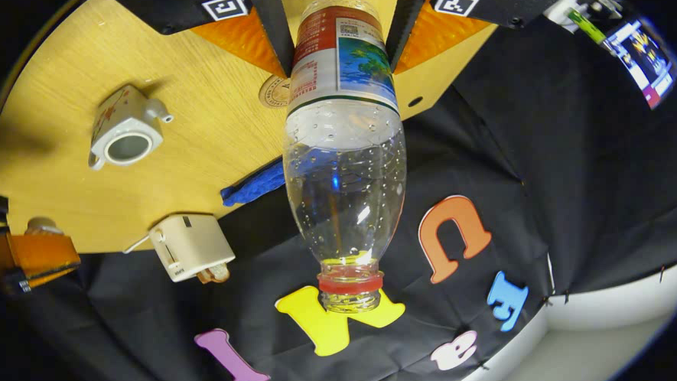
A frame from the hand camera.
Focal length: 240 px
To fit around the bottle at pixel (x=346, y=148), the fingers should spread 58 millimetres.
